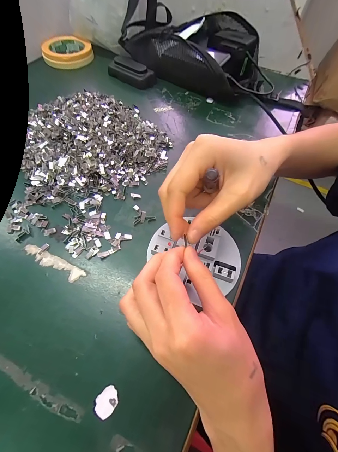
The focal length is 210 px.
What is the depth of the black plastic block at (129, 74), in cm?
43.3
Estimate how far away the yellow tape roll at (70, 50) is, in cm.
49.2
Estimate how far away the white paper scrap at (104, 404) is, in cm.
17.9
